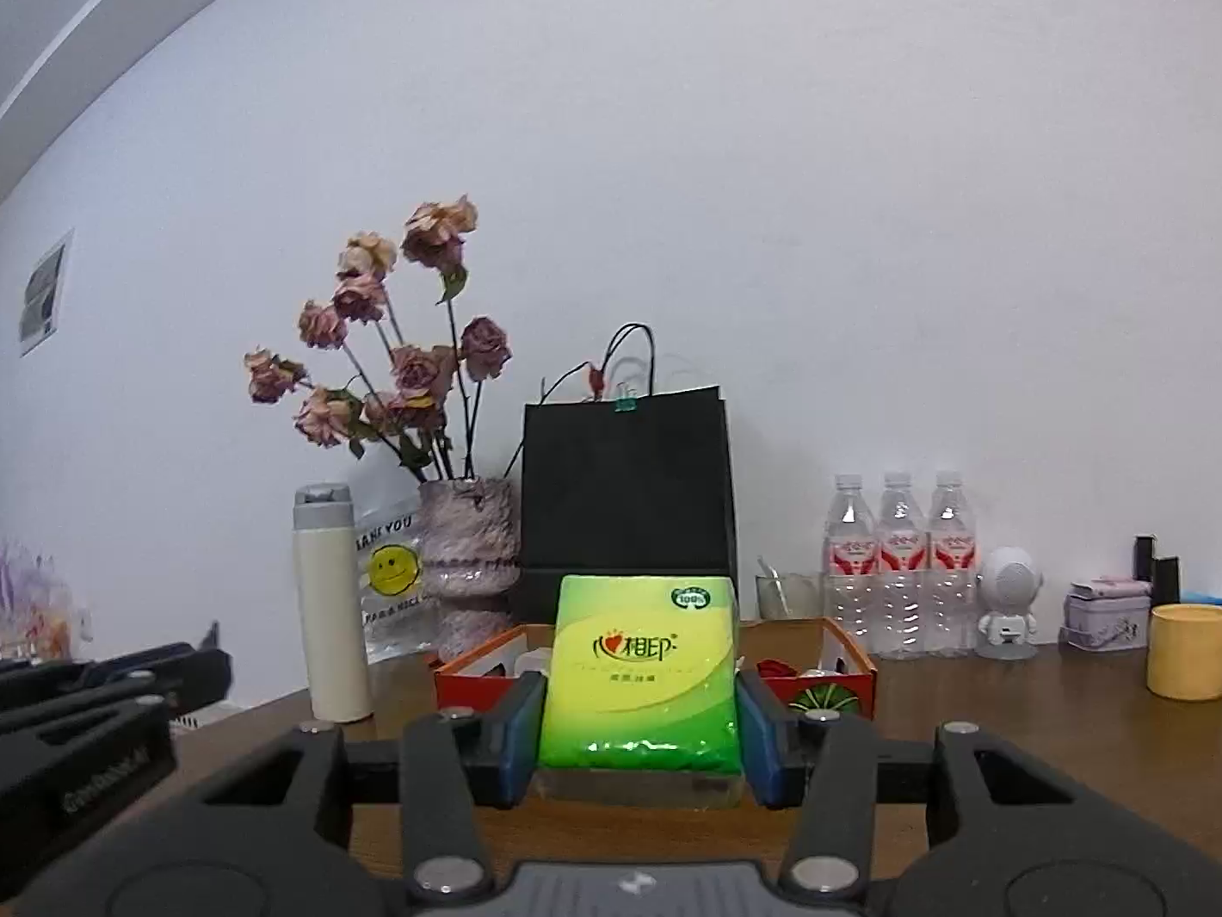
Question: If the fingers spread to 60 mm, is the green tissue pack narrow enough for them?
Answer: yes

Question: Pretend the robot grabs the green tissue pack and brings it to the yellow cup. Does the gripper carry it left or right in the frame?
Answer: right

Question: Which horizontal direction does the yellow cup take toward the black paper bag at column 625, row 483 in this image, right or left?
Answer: left

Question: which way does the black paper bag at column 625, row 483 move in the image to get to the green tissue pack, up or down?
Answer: down

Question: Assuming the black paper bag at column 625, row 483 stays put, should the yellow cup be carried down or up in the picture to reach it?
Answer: up

